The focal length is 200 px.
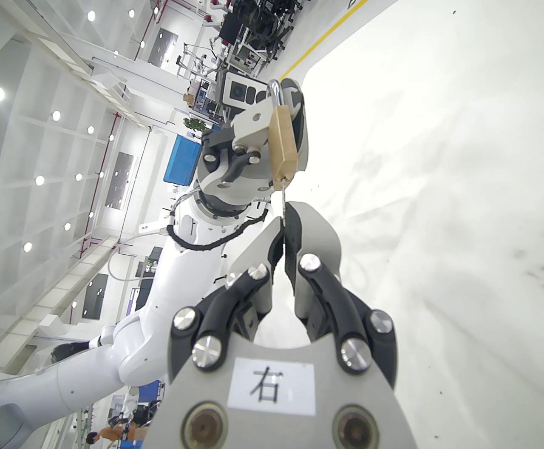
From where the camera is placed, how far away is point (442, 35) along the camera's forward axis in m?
0.237

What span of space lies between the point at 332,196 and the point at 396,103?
16.6cm

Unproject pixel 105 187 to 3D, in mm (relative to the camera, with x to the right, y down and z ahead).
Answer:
(-4749, -664, 5463)

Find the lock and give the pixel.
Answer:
[282, 142]

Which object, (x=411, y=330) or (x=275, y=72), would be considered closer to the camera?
(x=411, y=330)

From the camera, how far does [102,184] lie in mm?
5396

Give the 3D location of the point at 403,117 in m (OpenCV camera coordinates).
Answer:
(0.175, -0.126, 0.270)

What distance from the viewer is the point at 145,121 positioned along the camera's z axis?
563.0 cm

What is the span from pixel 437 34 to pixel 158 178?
22.074ft

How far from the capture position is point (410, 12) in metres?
0.288

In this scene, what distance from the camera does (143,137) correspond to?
18.614ft

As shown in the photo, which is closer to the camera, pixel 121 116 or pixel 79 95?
pixel 79 95

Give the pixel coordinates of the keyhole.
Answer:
(282, 180)

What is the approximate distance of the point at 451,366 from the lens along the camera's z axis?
6.49 inches

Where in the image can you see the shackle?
[276,91]

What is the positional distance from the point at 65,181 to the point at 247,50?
5064mm

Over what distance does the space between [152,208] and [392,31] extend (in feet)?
22.006

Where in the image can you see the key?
(283, 197)

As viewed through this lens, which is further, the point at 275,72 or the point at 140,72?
the point at 140,72

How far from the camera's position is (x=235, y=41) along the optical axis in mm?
4142

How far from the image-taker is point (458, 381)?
0.156 m
